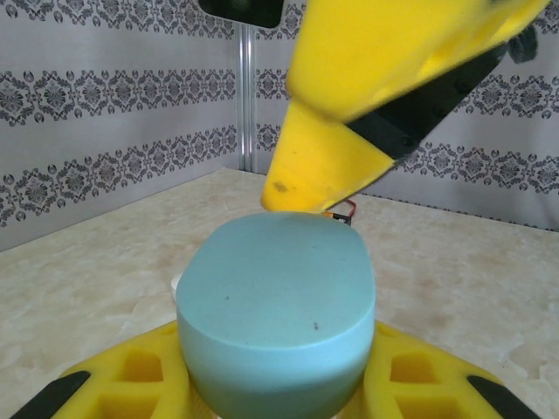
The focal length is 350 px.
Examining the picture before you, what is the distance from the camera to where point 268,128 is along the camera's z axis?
0.890m

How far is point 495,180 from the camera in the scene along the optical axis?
66.1cm

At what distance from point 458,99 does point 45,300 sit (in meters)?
0.441

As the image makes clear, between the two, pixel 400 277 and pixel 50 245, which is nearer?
pixel 400 277

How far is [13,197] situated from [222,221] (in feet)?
0.997

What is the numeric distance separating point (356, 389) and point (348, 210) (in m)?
0.587

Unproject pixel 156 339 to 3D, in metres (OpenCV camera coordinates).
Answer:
(-0.025, 0.027, 0.073)

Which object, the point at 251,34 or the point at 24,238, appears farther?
the point at 251,34

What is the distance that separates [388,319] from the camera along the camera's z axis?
0.365 m

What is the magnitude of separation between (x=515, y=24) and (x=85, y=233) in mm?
586

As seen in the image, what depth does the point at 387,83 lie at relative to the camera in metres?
0.066

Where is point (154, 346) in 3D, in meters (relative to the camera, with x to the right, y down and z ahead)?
(-0.025, 0.028, 0.070)

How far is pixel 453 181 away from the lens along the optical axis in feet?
2.299

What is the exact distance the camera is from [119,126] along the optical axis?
60.7cm

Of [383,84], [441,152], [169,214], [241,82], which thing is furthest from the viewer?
[241,82]

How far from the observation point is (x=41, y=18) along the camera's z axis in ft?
1.540

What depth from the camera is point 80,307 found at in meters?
0.376

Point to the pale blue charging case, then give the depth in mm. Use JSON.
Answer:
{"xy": [275, 296], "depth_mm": 63}
